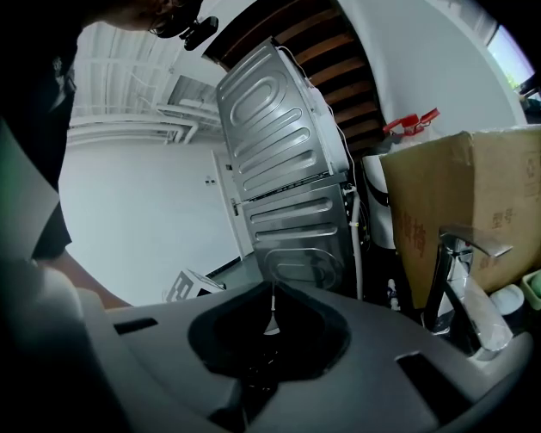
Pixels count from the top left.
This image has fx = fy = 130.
Find the depth of the spot at pixel column 240, row 226.
2.42 m
How far away does the spot at pixel column 221, row 232 sit from the point where this was shot?
2.12 m
How far apart, point to point, are the spot at pixel column 243, row 162 and the spot at pixel column 230, row 226?
1.81 m
How far is the spot at pixel column 243, row 162 from where the picture was taken?
0.61 m
I'd like the distance from the camera to the spot at pixel column 333, row 207.
0.43 m
Pick the farther one: the spot at pixel column 230, row 226 or the spot at pixel column 270, row 237.
the spot at pixel column 230, row 226
